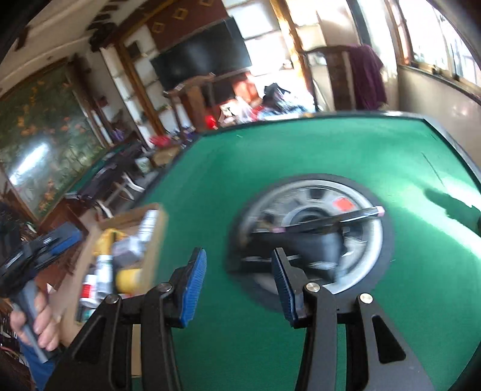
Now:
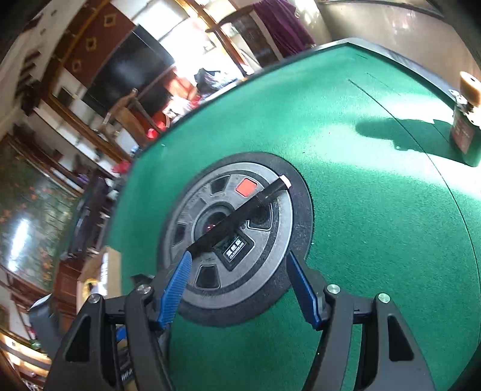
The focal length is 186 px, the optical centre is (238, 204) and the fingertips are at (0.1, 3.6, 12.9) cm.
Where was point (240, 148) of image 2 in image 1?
[335, 171]
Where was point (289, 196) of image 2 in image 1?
[380, 223]
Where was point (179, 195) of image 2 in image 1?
[266, 187]
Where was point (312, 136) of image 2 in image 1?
[395, 186]
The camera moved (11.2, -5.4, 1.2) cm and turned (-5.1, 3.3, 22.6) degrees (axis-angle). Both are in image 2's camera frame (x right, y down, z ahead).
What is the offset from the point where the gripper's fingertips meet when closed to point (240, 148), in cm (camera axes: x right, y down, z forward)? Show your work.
In image 1: (335, 171)
Lens distortion: too large to triangulate
Depth by eye ≈ 27.8 cm
Right of the camera = (x - centre x) · depth / focal length = (240 - 238) · 27.8 / 186 = 0.3 cm
Down from the camera = (y - centre y) · depth / focal length = (148 - 204) · 27.8 / 186 = -8.4 cm
Offset = (right, down, depth) - fingertips = (0.3, -8.4, 27.8) - (0.1, 3.6, 12.9) = (0.2, -12.0, 14.9) cm
Is that point where the fingertips would close? no
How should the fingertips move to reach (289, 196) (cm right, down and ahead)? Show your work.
In image 1: (380, 223)
Lens distortion: too large to triangulate
Depth by eye ≈ 18.8 cm
Right of the camera = (x - centre x) · depth / focal length = (289 - 238) · 18.8 / 186 = 5.2 cm
Down from the camera = (y - centre y) · depth / focal length = (196 - 204) · 18.8 / 186 = -0.8 cm
Offset = (right, down, depth) - fingertips = (5.2, -0.8, 18.8) - (0.1, 3.6, 12.9) = (5.1, -4.4, 5.9) cm
Is that point where the fingertips would close? no
